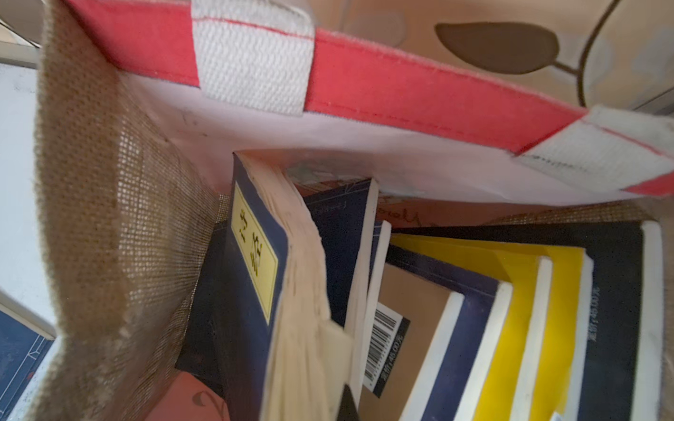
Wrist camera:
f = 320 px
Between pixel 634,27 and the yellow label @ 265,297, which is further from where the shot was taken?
pixel 634,27

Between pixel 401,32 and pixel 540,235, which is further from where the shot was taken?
pixel 401,32

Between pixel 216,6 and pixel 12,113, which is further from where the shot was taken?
pixel 12,113

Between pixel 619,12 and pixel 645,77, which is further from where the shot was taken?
pixel 645,77

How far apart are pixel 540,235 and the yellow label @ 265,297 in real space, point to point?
about 14.9 centimetres

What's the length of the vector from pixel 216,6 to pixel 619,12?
about 29.5 centimetres

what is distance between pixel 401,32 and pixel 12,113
about 43.4 centimetres

